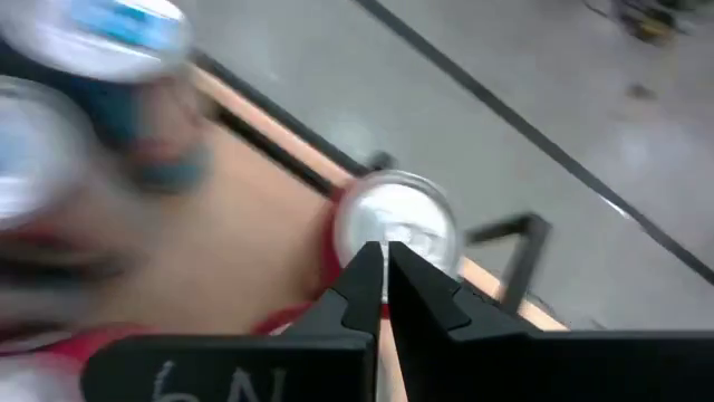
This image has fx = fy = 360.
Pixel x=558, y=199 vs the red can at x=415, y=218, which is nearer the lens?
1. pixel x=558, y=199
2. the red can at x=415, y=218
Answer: 2.
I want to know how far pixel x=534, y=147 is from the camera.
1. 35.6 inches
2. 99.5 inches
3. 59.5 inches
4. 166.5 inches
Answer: 3.
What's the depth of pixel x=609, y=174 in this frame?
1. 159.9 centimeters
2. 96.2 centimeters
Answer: 1.
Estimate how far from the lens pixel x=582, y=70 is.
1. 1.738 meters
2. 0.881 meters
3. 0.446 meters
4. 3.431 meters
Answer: 1.
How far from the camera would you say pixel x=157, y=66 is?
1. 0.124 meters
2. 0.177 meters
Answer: 1.
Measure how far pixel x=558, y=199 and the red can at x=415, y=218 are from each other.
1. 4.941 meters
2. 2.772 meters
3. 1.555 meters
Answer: 3.
